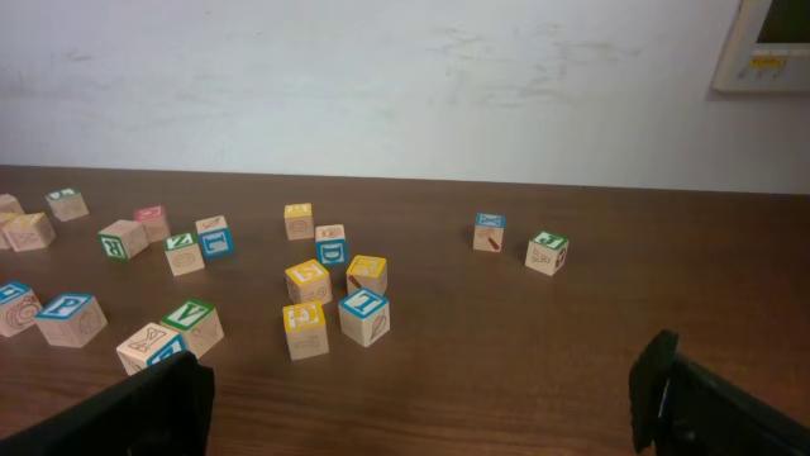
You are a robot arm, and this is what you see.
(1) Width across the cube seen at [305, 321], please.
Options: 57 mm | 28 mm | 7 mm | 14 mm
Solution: 28 mm
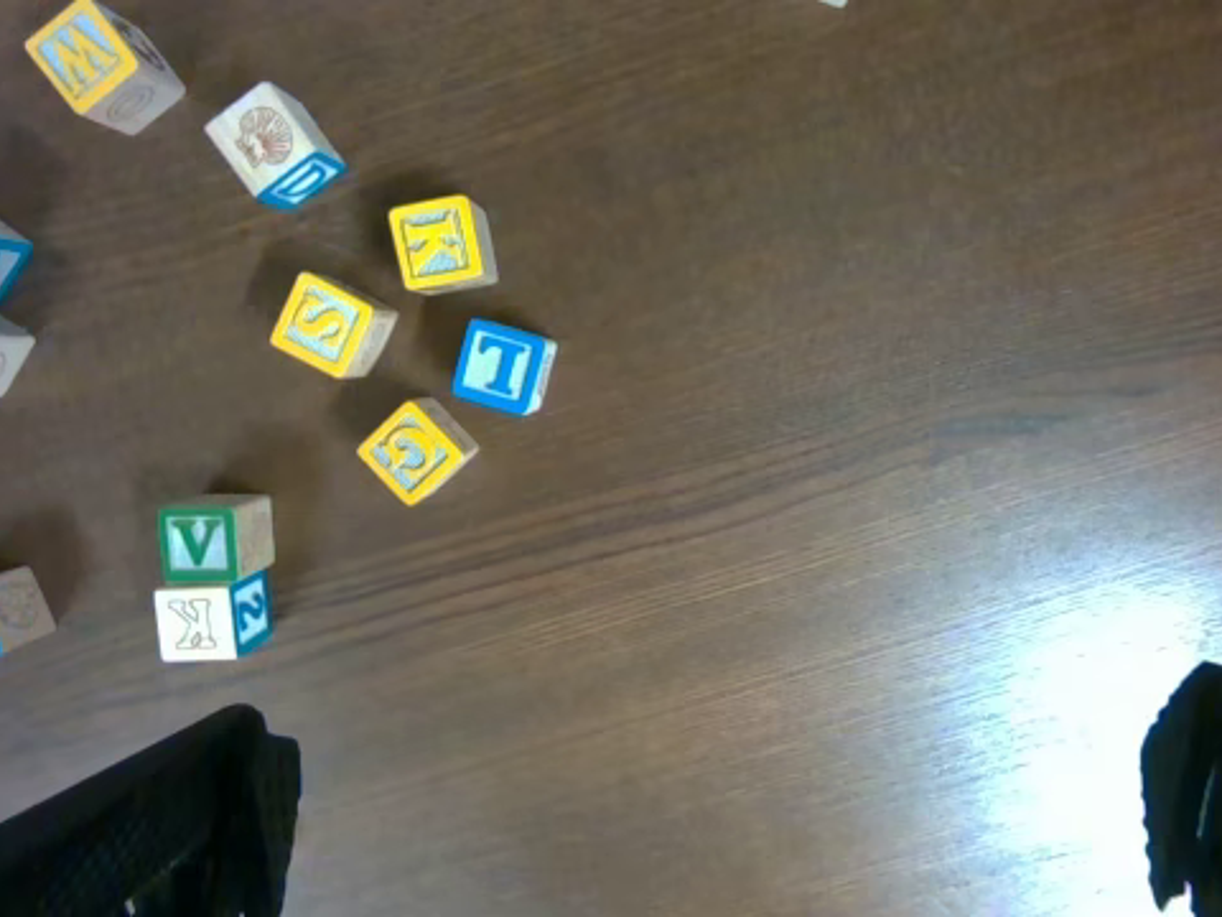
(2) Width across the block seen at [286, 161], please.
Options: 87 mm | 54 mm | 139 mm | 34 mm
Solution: 34 mm
